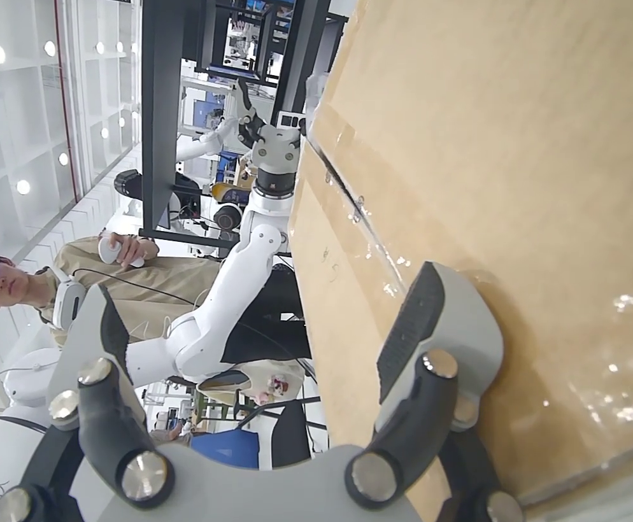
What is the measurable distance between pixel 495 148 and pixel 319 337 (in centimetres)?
15.5

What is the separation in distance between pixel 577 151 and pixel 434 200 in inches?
2.00

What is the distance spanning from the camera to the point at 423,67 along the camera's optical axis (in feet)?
0.47

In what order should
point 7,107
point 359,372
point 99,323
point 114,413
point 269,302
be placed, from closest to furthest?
point 114,413 → point 99,323 → point 359,372 → point 269,302 → point 7,107

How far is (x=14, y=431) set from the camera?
0.35m

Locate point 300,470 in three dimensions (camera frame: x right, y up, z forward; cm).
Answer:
(-0.3, -4.2, 6.2)

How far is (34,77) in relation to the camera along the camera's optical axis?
3631mm

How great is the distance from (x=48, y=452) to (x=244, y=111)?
0.42 metres

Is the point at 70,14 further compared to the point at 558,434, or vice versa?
the point at 70,14

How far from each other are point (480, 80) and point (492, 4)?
28 millimetres

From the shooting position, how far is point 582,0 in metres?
0.09

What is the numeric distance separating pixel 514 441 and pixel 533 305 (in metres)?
0.04

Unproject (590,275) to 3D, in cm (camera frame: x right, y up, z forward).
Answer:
(6.4, -0.4, 7.7)

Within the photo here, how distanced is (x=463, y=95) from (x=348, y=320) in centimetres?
12.3

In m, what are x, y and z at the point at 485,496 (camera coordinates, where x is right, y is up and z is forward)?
(0.037, -0.051, 0.070)

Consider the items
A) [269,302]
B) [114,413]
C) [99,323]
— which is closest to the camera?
[114,413]

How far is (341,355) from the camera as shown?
185mm

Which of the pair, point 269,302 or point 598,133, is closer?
point 598,133

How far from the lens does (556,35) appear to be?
90 millimetres

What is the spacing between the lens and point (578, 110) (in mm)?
83

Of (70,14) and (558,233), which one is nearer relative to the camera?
(558,233)

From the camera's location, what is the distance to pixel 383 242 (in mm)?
159

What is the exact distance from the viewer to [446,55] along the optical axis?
13.0cm
